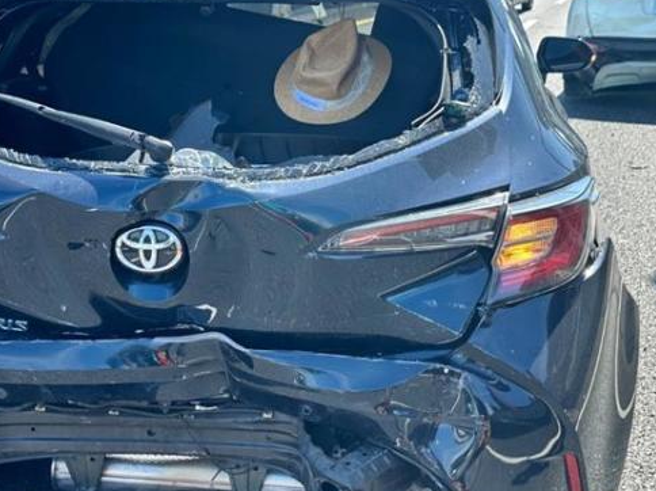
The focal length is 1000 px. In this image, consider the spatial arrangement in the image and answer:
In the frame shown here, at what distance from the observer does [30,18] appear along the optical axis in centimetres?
267

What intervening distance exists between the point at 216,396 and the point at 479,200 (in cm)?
66

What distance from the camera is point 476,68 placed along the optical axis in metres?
2.36

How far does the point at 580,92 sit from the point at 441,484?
946cm

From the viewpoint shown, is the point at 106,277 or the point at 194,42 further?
the point at 194,42

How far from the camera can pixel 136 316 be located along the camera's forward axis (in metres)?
2.09

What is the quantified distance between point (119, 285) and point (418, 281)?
62cm

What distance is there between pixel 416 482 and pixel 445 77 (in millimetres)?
992

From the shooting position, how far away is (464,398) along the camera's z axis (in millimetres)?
1998

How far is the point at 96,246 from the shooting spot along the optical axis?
6.84ft

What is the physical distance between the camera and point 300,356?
2025mm

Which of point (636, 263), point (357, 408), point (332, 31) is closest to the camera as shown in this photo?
point (357, 408)

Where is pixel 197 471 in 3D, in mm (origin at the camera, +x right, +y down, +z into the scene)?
(-281, 482, 2151)

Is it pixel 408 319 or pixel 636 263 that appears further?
pixel 636 263

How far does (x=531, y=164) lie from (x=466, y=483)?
682mm

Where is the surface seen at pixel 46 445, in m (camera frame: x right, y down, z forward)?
(-0.60, 0.43, 2.12)

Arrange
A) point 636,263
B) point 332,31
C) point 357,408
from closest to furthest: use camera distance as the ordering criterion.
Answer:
1. point 357,408
2. point 332,31
3. point 636,263

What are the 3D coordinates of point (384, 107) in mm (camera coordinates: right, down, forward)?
(161, -398, 2908)

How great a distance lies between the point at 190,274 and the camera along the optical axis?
206 cm

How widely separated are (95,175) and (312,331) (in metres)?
0.57

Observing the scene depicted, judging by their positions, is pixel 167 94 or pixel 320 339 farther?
pixel 167 94

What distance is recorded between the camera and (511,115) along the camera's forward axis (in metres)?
2.26

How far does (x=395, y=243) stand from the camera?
2023mm
